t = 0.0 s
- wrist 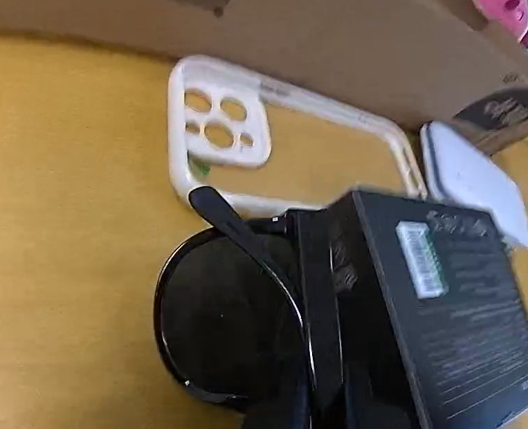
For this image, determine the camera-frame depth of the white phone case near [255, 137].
19 cm.
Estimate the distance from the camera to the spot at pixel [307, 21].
17 cm.
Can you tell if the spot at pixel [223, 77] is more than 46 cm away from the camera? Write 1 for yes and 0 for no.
0
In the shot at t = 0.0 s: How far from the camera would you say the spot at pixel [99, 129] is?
15 cm.
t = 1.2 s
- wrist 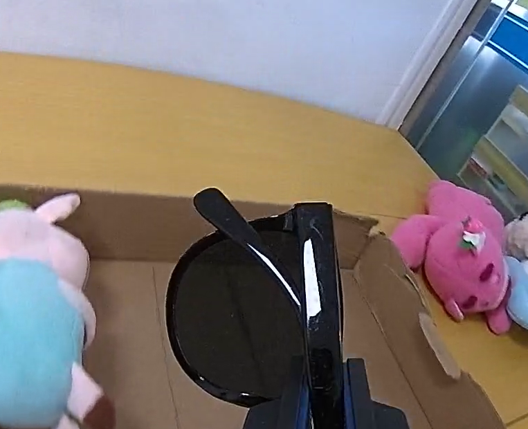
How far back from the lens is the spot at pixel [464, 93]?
98 cm.
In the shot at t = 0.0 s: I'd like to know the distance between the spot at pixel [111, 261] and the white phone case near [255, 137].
9 cm.
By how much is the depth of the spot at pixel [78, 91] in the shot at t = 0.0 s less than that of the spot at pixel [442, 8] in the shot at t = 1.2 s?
72 cm.
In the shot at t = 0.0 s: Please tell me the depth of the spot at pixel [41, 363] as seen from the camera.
11 cm.
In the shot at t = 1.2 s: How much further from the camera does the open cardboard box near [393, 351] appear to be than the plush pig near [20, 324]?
23 cm.
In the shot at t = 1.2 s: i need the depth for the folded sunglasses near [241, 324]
12 cm.
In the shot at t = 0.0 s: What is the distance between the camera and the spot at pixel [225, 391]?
12 cm.
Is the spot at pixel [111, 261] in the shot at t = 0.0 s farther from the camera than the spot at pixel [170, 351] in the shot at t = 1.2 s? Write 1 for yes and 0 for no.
0
